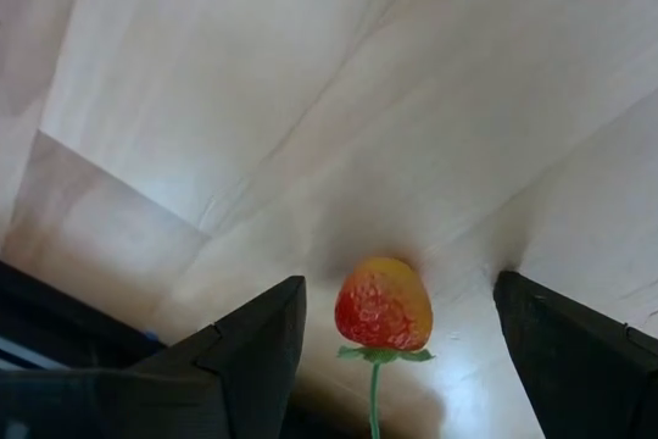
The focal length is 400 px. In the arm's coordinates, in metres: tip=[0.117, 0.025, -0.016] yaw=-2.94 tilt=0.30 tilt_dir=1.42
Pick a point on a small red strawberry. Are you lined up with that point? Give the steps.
Small red strawberry: at (382, 306)
Spot straight below the gripper: (393, 292)
Gap right in the picture ≈ -0.002 m
Gap up in the picture ≈ 0.009 m, ignoring height (the point only appears below the landing spot because of the viewpoint)
Picture right, in the arm's axes = (cos(yaw), sin(yaw)) = (cos(-2.94), sin(-2.94)) = (-0.980, -0.200)
Picture up, in the arm's axes = (-sin(yaw), cos(yaw)) = (0.200, -0.980)
Move = gap right × picture right + gap up × picture up = -0.002 × (-0.980, -0.200) + 0.009 × (0.200, -0.980) = (0.004, -0.008) m
New position = tip + move = (0.117, 0.025) + (0.004, -0.008) = (0.121, 0.017) m
Distance to move = √(0.004² + (-0.008)²) = 0.009 m
Lined up (within 0.02 m)? 0.009 < 0.02, so yes
